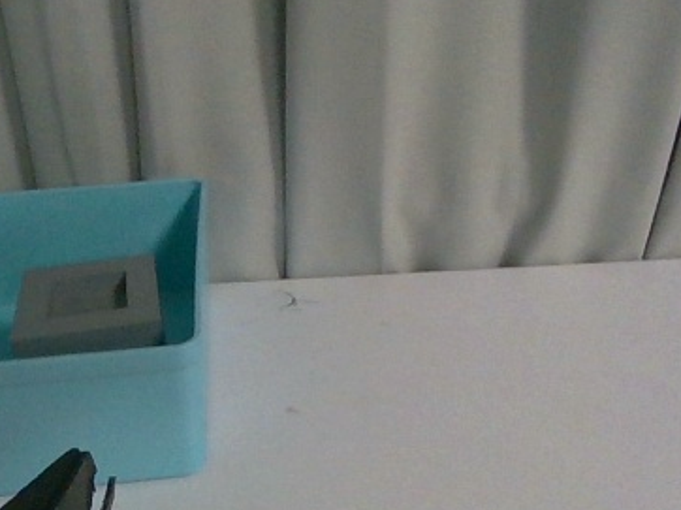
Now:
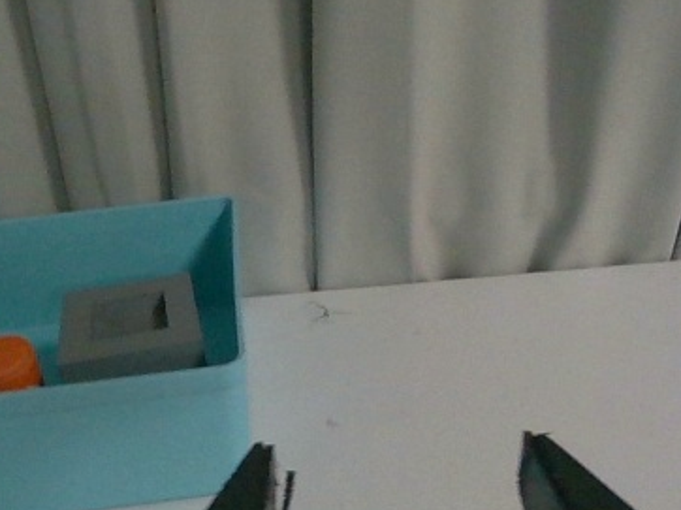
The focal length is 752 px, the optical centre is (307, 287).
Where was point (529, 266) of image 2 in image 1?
[500, 261]
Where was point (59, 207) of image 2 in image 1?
[24, 187]
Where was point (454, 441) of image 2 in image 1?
[414, 432]
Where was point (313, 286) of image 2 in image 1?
[282, 275]
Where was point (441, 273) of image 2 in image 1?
[411, 265]
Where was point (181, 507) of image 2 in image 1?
[129, 490]
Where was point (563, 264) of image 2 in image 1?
[535, 260]
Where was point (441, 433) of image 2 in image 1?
[401, 424]
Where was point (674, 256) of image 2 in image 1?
[645, 256]
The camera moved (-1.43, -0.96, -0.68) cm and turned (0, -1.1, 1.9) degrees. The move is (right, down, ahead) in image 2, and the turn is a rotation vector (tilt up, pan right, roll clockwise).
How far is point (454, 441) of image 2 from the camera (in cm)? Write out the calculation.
Match in image 1: (414, 432)
Lens distortion: small
Corrected for the turn = (414, 432) rotated by (0, 1.1, -1.9) degrees = (434, 429)
Parallax in x = 434 - 454 = -20 px
Pixels from centre = 434 - 307 = 127 px
Depth = (focal length · move right - pixels from centre · move ahead) / parallax = (752 · (-1.43) - 127 · (-0.68)) / (-20) = (-1075.36 - (-86.36)) / (-20) = -989 / (-20) = 49.5 cm
